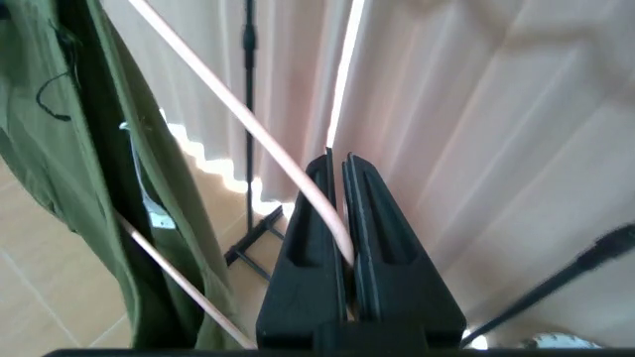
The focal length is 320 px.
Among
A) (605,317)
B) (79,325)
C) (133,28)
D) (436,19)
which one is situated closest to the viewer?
(436,19)

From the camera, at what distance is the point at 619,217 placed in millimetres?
603

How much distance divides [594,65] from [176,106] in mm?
1445

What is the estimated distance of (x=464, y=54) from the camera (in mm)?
603

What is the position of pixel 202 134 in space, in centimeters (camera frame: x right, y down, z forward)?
(-49.8, -19.7, 140.5)

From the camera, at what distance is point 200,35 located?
1054mm

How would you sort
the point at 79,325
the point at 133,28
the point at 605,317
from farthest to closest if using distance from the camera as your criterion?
the point at 133,28
the point at 79,325
the point at 605,317

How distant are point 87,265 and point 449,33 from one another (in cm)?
133.3

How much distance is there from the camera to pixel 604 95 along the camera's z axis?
522 mm

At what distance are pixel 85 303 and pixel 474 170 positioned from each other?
125.2 centimetres

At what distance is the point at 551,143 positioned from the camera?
24.00 inches

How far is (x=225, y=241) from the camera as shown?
4.188 ft

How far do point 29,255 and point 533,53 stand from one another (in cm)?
160.3

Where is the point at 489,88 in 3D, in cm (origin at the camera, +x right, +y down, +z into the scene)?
(33.2, -17.5, 61.8)

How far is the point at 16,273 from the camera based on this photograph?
3.638 feet

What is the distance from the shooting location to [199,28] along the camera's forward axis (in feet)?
3.40

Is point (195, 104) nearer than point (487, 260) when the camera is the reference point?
No

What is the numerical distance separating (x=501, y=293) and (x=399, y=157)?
1.622ft

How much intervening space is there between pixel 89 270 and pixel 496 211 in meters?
1.31

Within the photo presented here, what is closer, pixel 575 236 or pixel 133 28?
pixel 575 236

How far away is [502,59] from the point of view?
1.891 feet

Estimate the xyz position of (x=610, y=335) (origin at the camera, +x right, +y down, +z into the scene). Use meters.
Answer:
(0.690, 0.367, 0.755)
